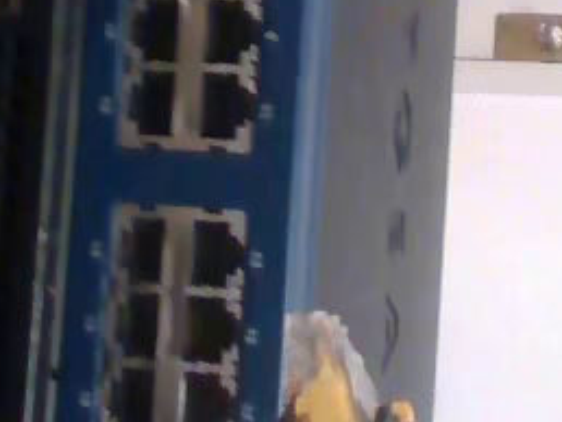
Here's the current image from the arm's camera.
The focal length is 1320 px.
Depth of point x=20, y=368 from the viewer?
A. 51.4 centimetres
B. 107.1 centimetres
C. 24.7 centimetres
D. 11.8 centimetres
C.
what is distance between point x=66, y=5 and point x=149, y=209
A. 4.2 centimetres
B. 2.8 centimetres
A.
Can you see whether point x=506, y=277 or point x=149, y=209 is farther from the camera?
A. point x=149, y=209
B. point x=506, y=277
B.
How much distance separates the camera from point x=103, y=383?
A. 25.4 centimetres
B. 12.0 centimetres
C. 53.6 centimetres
A.
